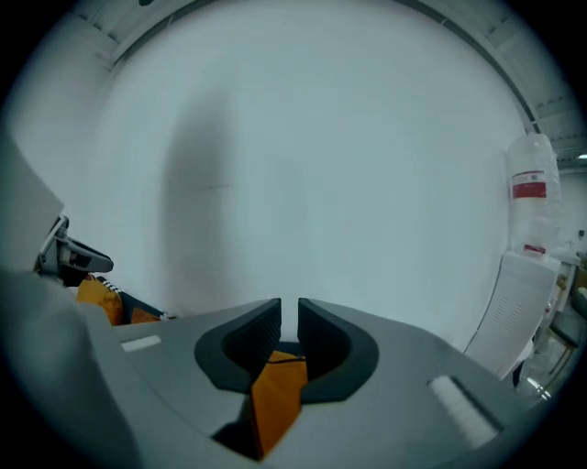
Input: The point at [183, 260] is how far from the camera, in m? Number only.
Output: 0.29
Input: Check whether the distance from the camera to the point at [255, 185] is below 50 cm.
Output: Yep
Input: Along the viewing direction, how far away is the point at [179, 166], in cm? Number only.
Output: 27
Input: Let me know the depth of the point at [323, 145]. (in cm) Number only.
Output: 24
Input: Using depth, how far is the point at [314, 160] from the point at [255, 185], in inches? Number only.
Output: 5
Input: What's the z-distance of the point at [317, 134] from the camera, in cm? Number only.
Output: 24
